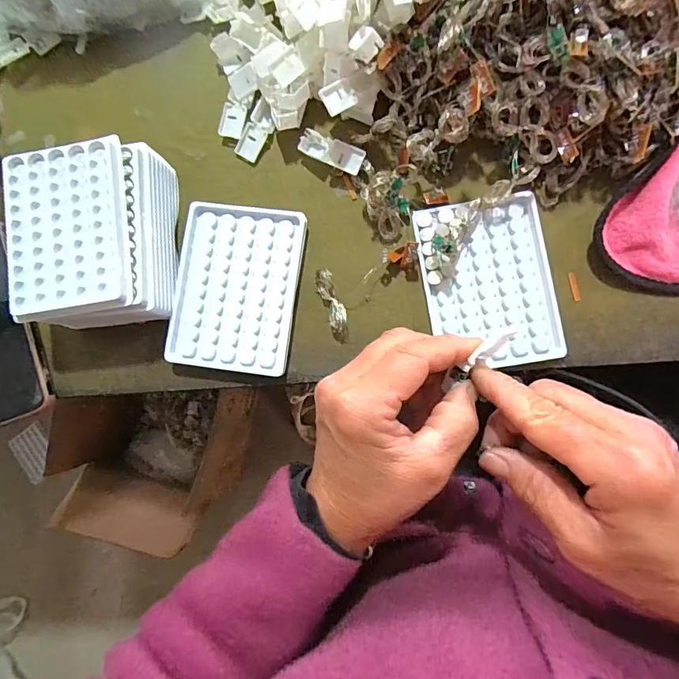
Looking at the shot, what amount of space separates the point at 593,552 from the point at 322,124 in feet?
1.134

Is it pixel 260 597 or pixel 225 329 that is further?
pixel 225 329

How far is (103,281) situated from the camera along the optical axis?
12.36 inches

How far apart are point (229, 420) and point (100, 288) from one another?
56.5 centimetres

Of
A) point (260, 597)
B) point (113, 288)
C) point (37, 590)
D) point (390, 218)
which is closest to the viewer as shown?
point (260, 597)

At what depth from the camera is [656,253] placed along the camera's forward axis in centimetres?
33.4

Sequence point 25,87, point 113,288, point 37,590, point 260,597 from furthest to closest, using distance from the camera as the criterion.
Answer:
point 37,590
point 25,87
point 113,288
point 260,597

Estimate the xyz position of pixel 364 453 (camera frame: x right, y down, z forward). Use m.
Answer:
(0.012, 0.055, 0.219)

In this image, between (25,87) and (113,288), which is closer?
(113,288)

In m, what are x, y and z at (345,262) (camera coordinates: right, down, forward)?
(0.004, -0.062, 0.360)

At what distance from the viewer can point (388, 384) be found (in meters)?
0.226

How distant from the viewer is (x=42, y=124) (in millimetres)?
385

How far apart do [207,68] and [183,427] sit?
71.8 cm

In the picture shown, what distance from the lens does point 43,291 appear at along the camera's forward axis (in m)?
0.316

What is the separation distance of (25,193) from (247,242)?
159 mm

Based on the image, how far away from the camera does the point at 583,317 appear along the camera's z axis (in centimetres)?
34.4

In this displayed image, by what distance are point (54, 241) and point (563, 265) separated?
0.377m

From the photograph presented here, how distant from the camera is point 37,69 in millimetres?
391

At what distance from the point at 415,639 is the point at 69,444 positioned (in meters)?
0.856

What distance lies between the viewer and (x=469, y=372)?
260 millimetres

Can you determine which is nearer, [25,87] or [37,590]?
[25,87]

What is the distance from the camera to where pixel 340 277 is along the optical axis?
1.183 ft

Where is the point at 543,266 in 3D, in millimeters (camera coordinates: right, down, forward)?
(155, -56, 343)
